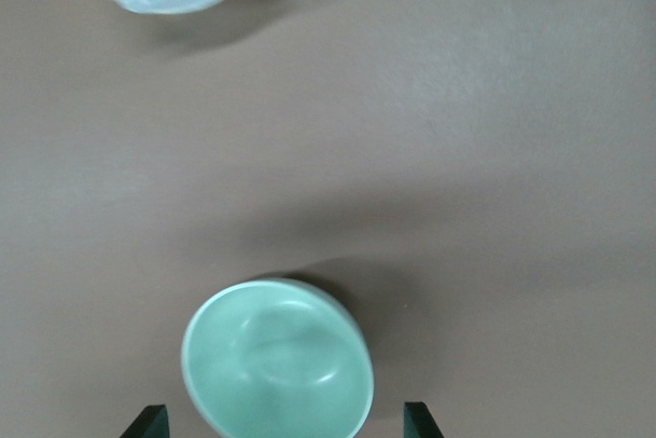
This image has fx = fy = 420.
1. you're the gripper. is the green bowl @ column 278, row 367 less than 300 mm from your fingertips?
Yes
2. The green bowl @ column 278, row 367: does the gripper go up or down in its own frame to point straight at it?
Down
